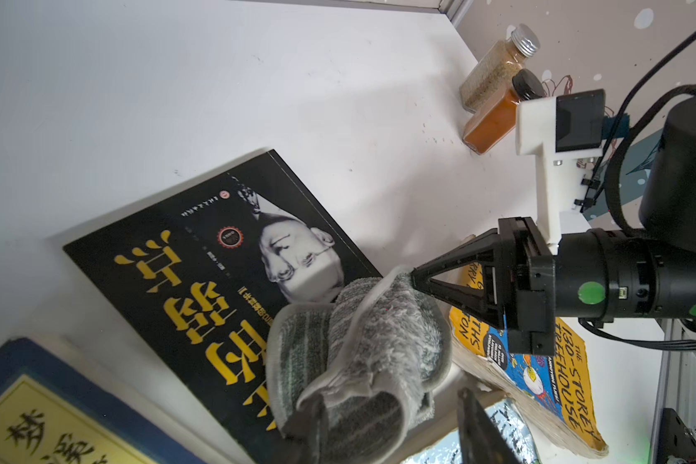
Question: How far should the hand move laterally to line up with the black book at pixel [199, 276]? Measure in centimeters.
Answer: left 12.6

Question: How far to go forward till I'm level with the black book at pixel [199, 276]? Measure in centimeters. Number only.
Answer: 9.4

